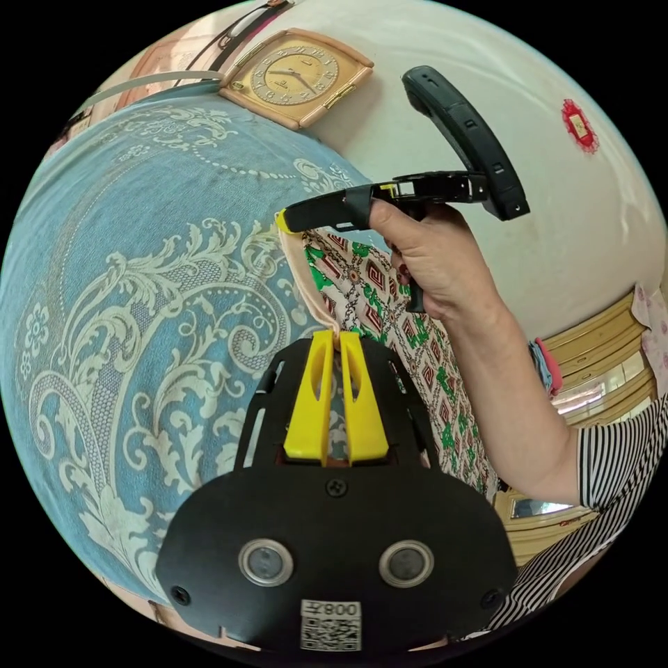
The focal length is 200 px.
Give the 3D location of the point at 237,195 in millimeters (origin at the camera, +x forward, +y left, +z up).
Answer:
(258, 176, 249)

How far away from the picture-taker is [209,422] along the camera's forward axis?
15.0 centimetres

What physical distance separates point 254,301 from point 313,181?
0.45m

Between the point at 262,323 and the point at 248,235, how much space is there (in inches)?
5.68

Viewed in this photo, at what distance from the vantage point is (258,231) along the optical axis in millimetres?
265

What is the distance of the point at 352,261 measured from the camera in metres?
0.38

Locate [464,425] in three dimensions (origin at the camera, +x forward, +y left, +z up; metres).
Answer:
(0.533, -0.419, -0.287)

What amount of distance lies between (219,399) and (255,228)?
0.25 m

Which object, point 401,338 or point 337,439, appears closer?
point 337,439

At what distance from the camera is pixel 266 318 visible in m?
0.23

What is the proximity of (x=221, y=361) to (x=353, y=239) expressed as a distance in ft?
1.35

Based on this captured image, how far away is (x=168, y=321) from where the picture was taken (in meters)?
0.15

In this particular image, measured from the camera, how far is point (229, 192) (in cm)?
24.9

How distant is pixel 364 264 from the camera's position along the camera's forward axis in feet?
1.33

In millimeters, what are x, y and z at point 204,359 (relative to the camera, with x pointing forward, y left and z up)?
(169, 134, -20)

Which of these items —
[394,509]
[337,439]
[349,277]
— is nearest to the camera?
[394,509]

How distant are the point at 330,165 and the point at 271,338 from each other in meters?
0.73

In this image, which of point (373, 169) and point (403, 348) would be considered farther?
point (373, 169)

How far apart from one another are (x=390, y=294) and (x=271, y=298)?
293mm

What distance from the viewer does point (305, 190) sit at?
15.49 inches

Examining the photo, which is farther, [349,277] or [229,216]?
[349,277]

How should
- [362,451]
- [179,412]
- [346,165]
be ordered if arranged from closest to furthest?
[362,451], [179,412], [346,165]

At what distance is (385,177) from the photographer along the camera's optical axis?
2.489ft
